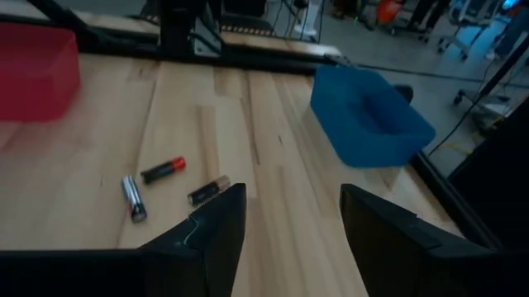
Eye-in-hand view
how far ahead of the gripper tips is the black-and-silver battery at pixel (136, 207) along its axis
12.3 centimeters
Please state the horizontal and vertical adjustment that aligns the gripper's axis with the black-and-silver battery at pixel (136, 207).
left: 13.5 centimeters, then down: 8.5 centimeters
